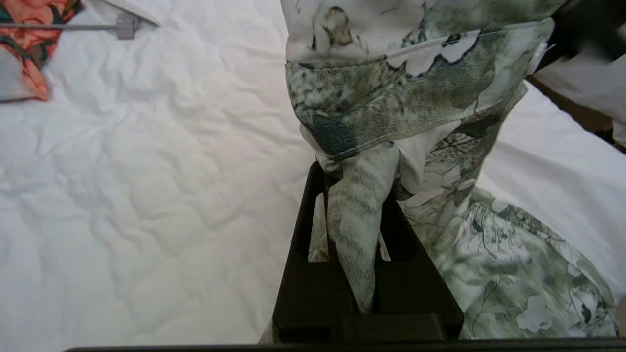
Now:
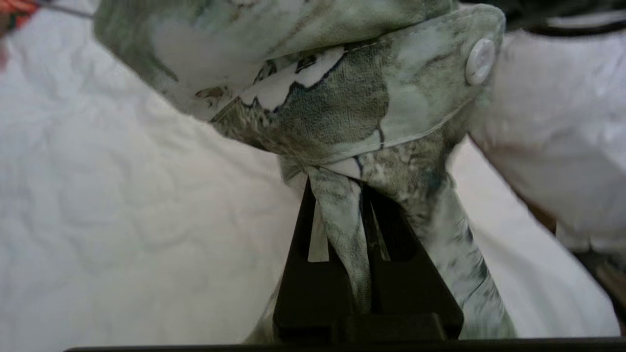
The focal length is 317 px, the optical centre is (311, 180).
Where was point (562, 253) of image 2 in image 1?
[615, 156]
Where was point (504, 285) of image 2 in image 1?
[550, 199]
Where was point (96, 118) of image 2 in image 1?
[137, 123]
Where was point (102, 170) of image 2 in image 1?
[156, 168]
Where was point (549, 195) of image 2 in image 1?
[602, 94]
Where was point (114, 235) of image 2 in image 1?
[181, 221]
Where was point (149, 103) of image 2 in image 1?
[178, 97]
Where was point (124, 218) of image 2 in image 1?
[185, 205]
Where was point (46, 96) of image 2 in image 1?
[92, 113]
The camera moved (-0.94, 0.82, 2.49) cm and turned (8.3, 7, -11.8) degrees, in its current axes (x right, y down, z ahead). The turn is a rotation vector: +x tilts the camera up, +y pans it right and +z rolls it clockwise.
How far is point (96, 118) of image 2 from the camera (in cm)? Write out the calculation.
Match in image 1: (137, 123)
Lens distortion: small
Without the rotation = (137, 123) rotated by (-8.3, -7, 11.8) degrees = (100, 127)
Shift in y = 127 − 118 = 9 px, too small to triangulate
Estimated depth ≈ 46.5 cm
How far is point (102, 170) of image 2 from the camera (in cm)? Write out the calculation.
Match in image 1: (156, 168)
Lens distortion: small
Without the rotation = (156, 168) rotated by (-8.3, -7, 11.8) degrees = (107, 177)
Shift in y = 177 − 170 = 7 px, too small to triangulate
Estimated depth ≈ 42.2 cm
